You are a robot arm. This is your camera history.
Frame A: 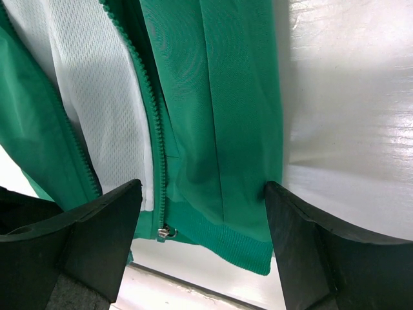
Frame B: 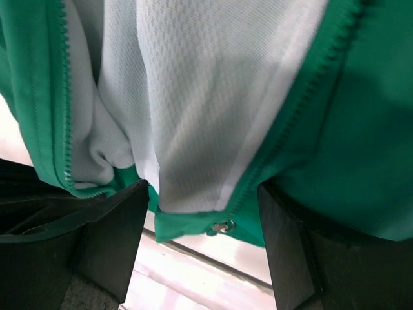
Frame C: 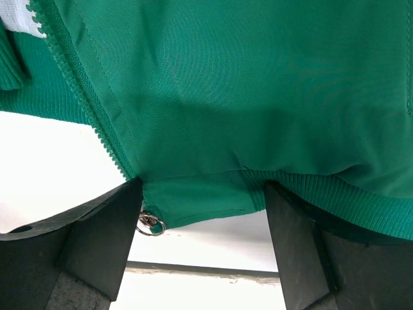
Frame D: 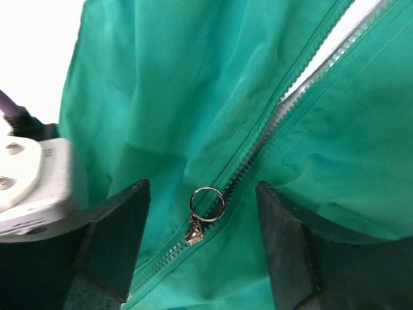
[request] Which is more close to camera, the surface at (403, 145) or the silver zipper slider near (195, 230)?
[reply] the surface at (403, 145)
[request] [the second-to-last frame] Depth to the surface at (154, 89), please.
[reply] 11.0cm
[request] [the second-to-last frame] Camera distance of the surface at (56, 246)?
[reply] 7.0cm
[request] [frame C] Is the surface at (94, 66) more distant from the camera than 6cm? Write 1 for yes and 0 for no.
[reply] 1
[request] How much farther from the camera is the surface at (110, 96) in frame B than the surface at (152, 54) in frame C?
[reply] 3.1cm
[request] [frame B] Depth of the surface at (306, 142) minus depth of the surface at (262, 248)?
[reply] -8.9cm
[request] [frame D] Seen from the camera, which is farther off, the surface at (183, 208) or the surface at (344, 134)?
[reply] the surface at (183, 208)
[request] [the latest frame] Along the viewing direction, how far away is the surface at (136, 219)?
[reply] 12.3cm
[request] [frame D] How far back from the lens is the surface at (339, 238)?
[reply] 6.5cm
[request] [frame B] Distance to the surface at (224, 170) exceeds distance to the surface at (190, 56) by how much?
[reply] 3.2cm
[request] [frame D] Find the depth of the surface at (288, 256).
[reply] 8.6cm
